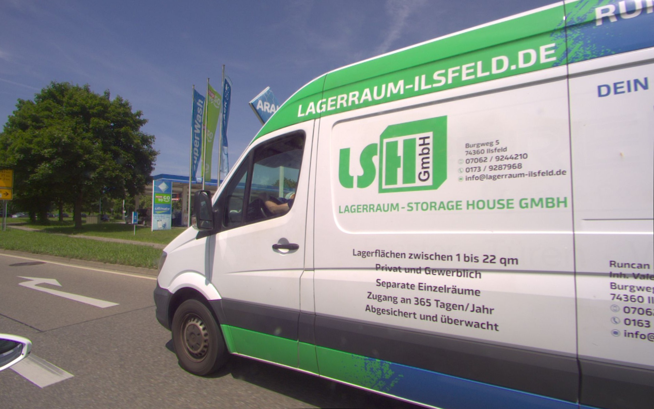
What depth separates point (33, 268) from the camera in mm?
9220

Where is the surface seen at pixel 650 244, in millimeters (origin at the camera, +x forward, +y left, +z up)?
(1490, -1439, -146)

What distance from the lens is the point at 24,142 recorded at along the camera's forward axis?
22.9 m

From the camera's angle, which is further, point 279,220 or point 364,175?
point 279,220

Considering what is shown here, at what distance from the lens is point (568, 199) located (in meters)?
1.68

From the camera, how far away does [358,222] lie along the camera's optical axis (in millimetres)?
2245

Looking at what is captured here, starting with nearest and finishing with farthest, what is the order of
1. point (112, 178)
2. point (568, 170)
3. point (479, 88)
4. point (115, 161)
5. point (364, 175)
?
1. point (568, 170)
2. point (479, 88)
3. point (364, 175)
4. point (112, 178)
5. point (115, 161)

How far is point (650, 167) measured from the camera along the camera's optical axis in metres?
1.53

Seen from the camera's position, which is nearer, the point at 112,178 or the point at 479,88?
the point at 479,88

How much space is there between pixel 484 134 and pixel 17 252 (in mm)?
16328

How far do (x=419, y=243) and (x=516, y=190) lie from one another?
59 centimetres

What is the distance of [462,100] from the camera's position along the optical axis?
6.49ft

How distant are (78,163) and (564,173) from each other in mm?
29111

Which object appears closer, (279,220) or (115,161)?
(279,220)

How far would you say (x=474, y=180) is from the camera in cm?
191

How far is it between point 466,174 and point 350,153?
31.0 inches

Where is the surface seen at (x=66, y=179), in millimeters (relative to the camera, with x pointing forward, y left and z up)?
(26453, 20650, 2384)

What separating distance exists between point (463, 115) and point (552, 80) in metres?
0.46

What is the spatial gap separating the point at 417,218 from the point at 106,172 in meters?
28.0

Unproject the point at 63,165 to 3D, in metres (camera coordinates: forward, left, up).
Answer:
(23.55, 18.61, 3.07)

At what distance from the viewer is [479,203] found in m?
1.89

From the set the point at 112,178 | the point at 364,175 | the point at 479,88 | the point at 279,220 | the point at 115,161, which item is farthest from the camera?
the point at 115,161

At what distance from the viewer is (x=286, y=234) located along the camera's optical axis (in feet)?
8.38
